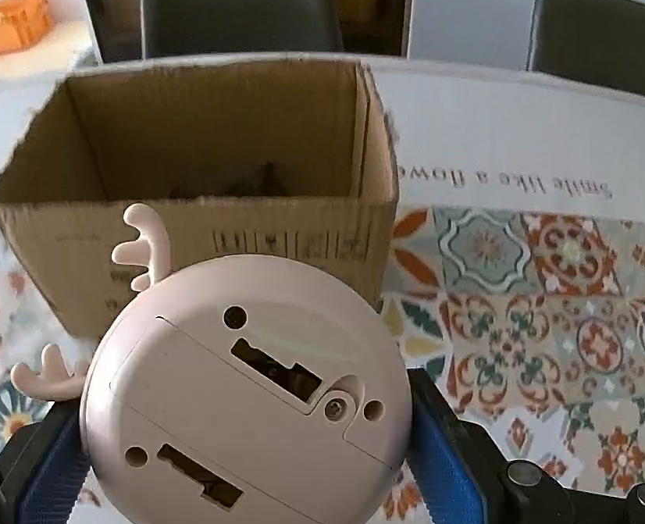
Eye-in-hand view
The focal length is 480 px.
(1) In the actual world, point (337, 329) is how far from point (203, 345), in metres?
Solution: 0.025
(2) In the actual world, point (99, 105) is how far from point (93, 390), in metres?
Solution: 0.314
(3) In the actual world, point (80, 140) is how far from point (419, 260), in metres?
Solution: 0.299
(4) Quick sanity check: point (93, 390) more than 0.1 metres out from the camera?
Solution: no
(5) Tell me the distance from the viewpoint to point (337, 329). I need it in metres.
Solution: 0.090
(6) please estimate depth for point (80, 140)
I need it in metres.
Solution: 0.344
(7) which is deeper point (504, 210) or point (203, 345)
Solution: point (504, 210)
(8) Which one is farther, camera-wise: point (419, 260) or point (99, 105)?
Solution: point (419, 260)
